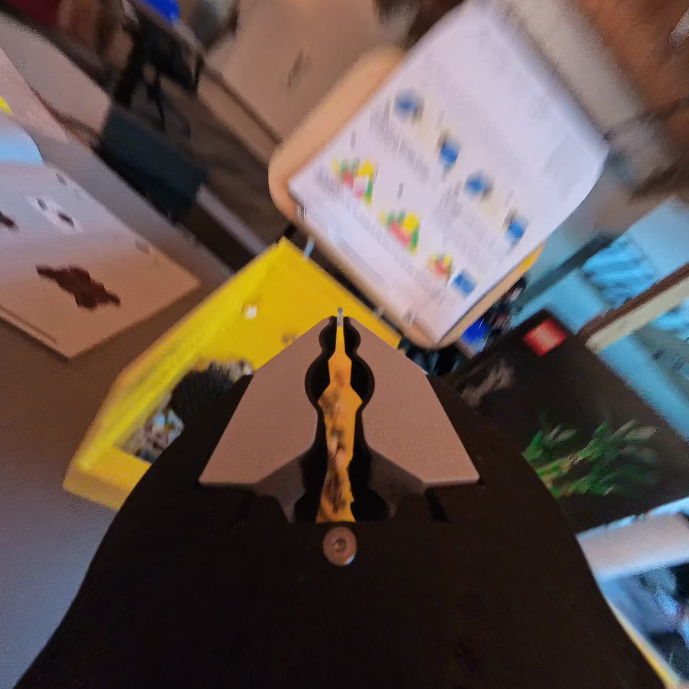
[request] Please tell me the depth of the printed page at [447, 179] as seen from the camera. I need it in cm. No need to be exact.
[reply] 37 cm
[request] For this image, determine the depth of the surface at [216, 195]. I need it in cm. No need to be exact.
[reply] 235 cm
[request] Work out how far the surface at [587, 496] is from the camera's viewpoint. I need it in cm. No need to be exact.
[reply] 27 cm
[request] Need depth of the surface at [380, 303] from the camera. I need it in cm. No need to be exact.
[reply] 38 cm
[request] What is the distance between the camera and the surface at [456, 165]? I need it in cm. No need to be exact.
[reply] 37 cm
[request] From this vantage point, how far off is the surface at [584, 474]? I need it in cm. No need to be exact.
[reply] 27 cm
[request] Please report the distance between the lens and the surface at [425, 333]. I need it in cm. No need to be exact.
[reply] 40 cm
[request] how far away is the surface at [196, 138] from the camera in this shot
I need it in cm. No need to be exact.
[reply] 286 cm
